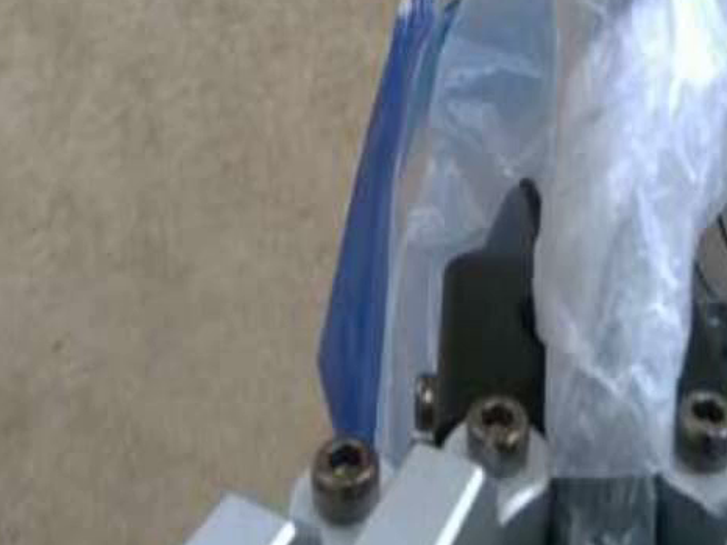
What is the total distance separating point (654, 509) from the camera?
9.6 cm

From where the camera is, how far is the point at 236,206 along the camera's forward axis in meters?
0.500

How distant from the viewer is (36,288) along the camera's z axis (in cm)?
47.2

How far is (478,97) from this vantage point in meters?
0.158

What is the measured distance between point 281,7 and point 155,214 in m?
0.144

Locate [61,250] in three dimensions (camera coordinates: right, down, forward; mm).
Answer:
(-173, -10, 480)

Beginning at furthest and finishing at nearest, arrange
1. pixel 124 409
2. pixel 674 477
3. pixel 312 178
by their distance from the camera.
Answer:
1. pixel 312 178
2. pixel 124 409
3. pixel 674 477

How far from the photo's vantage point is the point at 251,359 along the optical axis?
47.2 centimetres

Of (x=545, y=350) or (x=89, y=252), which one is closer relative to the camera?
(x=545, y=350)

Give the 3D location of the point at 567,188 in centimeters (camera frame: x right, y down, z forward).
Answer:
(2.8, -0.9, 10.2)

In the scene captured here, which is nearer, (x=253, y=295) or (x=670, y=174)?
(x=670, y=174)

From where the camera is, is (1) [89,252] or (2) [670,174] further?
(1) [89,252]

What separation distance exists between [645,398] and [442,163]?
0.075 metres

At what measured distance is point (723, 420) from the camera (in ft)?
0.312

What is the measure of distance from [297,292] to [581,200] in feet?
1.292

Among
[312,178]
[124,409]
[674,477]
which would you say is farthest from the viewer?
[312,178]

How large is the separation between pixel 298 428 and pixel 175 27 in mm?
222

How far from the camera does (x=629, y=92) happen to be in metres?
0.100

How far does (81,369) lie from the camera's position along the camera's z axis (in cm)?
46.1

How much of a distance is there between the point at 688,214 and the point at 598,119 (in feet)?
0.052

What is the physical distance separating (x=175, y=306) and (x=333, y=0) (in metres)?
0.200

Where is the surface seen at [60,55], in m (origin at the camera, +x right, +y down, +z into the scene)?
(-0.189, -0.104, 0.518)

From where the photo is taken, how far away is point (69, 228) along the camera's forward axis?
19.05 inches
